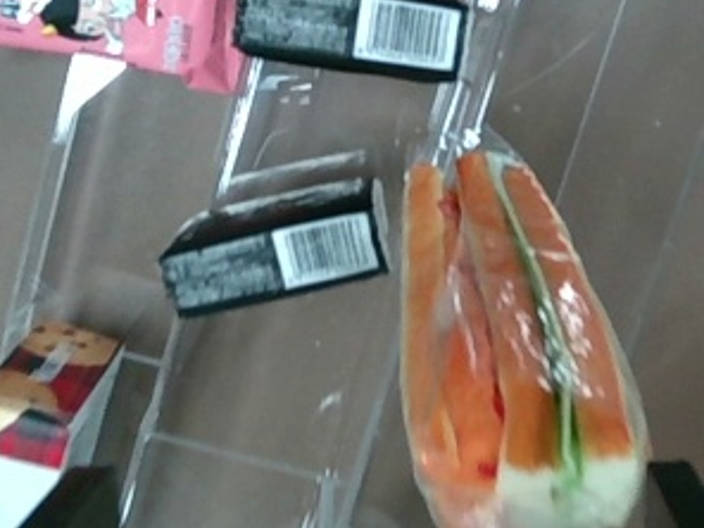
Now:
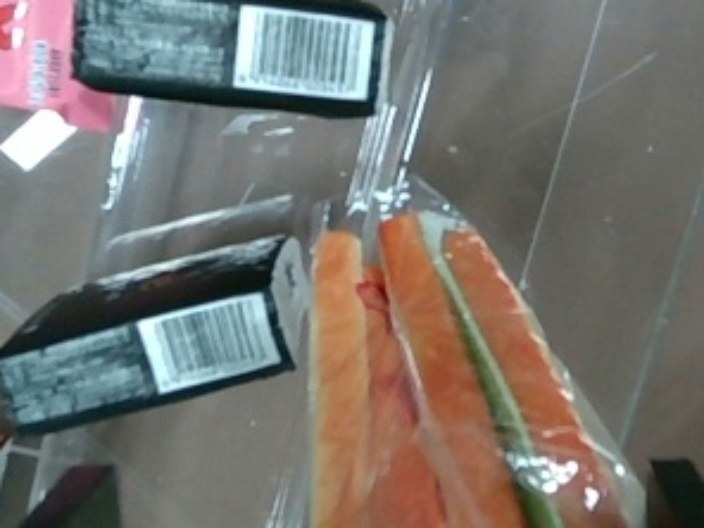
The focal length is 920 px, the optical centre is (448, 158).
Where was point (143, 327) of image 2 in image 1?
[276, 236]
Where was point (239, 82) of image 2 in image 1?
[357, 53]
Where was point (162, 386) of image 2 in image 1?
[288, 282]
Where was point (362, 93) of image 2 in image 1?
[449, 65]
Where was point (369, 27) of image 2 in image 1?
[456, 15]
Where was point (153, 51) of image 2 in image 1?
[295, 28]
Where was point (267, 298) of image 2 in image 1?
[370, 218]
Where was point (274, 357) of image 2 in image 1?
[373, 262]
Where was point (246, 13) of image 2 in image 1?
[364, 1]
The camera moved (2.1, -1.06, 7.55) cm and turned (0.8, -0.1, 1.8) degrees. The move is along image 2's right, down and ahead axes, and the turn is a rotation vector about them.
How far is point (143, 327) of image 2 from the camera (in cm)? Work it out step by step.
Same point in image 1: (276, 236)
Lens distortion: small
With the camera's turn undone = (276, 236) rotated by (-0.8, 0.1, -1.8) degrees = (280, 254)
Parallax in x = 280 - 143 = 137 px
Pixels from centre = 280 - 448 = -168 px
Depth = (focal length * move right - pixels from centre * move ahead) / parallax = (920 * 2.1 - (-168) * 7.55) / 137 = (1932 - (-1268.4)) / 137 = 3200.4 / 137 = 23.4 cm
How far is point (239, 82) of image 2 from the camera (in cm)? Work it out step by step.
Same point in image 1: (357, 53)
Lens distortion: small
With the camera's turn undone = (357, 53) rotated by (-0.8, 0.1, -1.8) degrees = (356, 69)
Parallax in x = 356 - 239 = 117 px
Pixels from centre = 356 - 448 = -92 px
Depth = (focal length * move right - pixels from centre * move ahead) / parallax = (920 * 2.1 - (-92) * 7.55) / 117 = (1932 - (-694.6)) / 117 = 2626.6 / 117 = 22.4 cm
